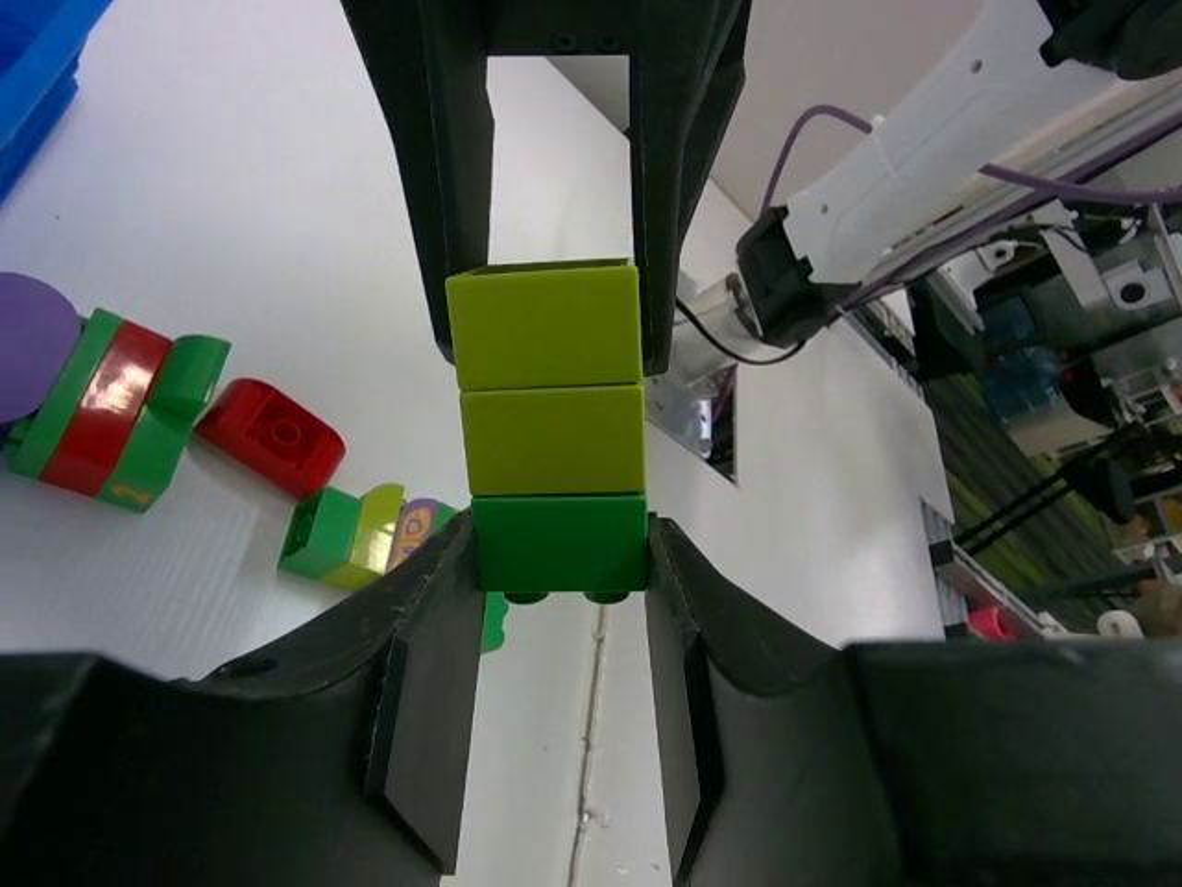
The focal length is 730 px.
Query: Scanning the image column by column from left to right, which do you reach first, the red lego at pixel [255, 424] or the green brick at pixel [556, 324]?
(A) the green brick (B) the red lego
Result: (B) the red lego
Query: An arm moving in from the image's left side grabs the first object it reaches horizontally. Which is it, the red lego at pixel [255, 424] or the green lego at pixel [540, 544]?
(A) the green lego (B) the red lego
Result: (B) the red lego
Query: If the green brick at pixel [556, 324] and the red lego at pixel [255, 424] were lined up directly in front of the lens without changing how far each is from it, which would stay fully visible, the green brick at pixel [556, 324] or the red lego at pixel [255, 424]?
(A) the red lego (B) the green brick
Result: (B) the green brick
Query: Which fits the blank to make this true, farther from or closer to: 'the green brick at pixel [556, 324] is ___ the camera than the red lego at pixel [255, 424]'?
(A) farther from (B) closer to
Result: (B) closer to
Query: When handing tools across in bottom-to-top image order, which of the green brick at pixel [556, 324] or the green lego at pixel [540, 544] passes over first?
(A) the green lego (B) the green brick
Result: (A) the green lego
